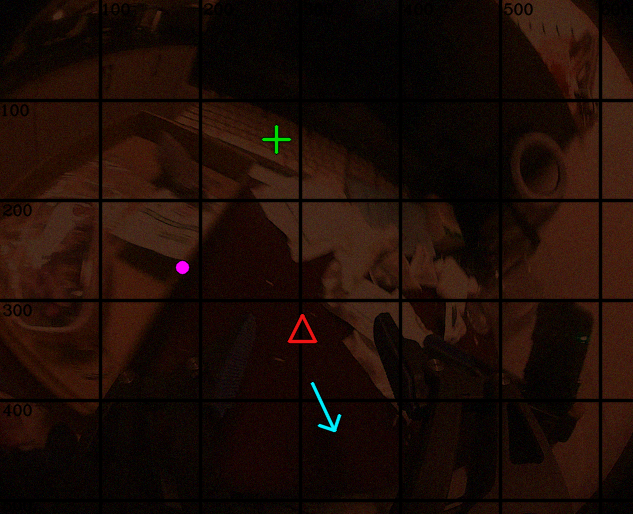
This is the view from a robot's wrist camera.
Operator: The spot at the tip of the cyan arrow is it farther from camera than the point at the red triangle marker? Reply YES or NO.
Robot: NO
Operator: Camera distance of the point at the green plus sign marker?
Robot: Maybe 0.339 meters.
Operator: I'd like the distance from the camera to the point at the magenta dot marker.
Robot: Approximately 0.148 meters.
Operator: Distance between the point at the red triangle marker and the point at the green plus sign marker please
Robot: About 0.281 meters.
